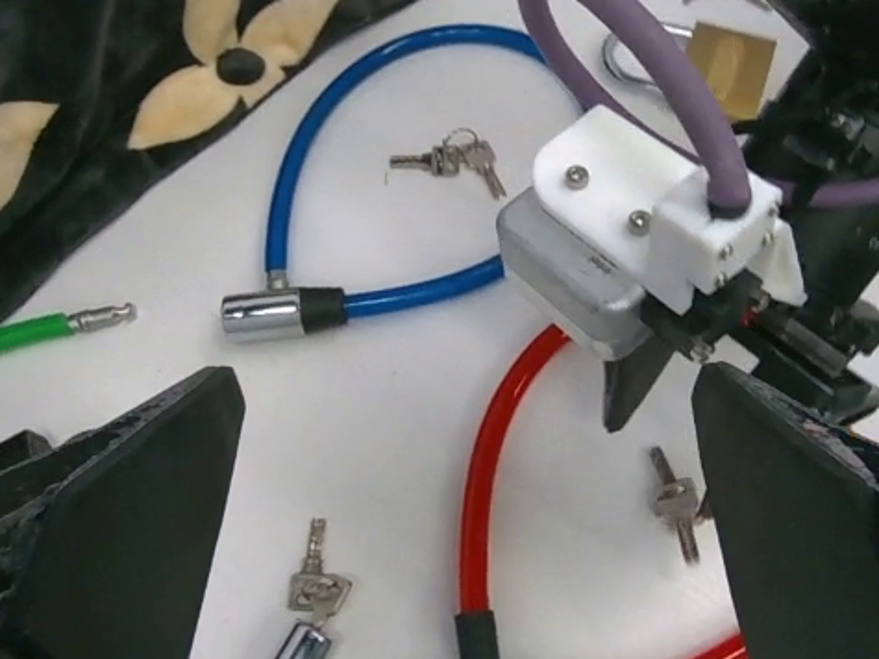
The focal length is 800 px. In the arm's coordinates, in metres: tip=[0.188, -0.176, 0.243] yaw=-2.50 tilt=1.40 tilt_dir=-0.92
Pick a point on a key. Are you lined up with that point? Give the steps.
Key: at (674, 502)
Where the gripper would land if lowered straight down: (492, 583)
Error right in the image ≈ 0.084 m
Error up in the image ≈ 0.034 m
Image right, in the arm's axes = (cos(yaw), sin(yaw)) = (cos(-2.50), sin(-2.50)) = (-0.801, -0.598)
Image up, in the arm's axes = (-sin(yaw), cos(yaw)) = (0.598, -0.801)
Move = error right · image right + error up · image up = 0.084 · (-0.801, -0.598) + 0.034 · (0.598, -0.801) = (-0.047, -0.077) m
Target = tip + move = (0.188, -0.176) + (-0.047, -0.077) = (0.141, -0.253) m
Length of the move = √((-0.047)² + (-0.077)²) = 0.090 m
Lined up (within 0.02 m)? 0.090 ≥ 0.02, so no
